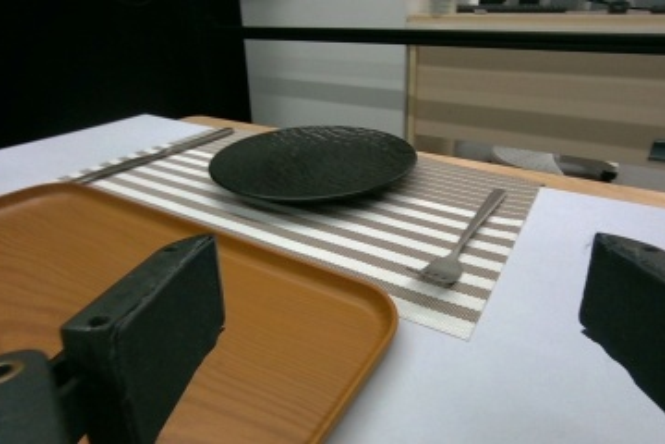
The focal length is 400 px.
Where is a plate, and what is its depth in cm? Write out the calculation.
Position in the image: (303, 163)
Endpoints: (211, 164), (414, 164)
Apparent size = 414 - 211 = 203 px
True size ≈ 20.0 cm
Depth = focal length × true size / apparent size = 400 × 20.0 / 203 = 39.4 cm
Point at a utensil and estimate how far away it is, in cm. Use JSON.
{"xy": [442, 272], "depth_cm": 26.8}
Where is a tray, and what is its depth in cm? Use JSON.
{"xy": [61, 235], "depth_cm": 31.2}
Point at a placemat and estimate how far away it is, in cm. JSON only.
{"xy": [375, 235], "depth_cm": 31.5}
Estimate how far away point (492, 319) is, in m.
0.23
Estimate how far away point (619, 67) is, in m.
1.16
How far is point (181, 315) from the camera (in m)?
0.07
